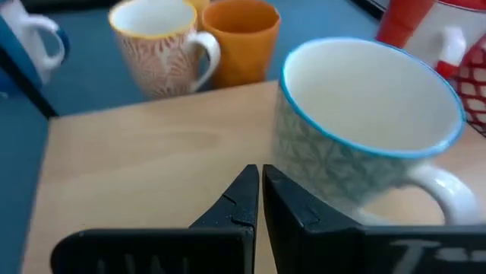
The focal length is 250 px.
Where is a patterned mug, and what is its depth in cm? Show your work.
Position in the image: (154, 25)
Edges: (126, 60), (196, 29)
Apparent size = √((196 - 126)² + (60 - 29)²) = 77 px
Physical size ≈ 7.5 cm
Depth = focal length · physical size / apparent size = 250 · 7.5 / 77 = 24.4 cm
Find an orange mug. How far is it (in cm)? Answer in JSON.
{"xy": [241, 21], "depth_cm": 29.8}
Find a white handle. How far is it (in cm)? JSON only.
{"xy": [34, 22], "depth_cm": 26.7}
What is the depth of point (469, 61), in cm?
22.8
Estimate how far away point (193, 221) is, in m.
0.181
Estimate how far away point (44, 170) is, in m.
0.200
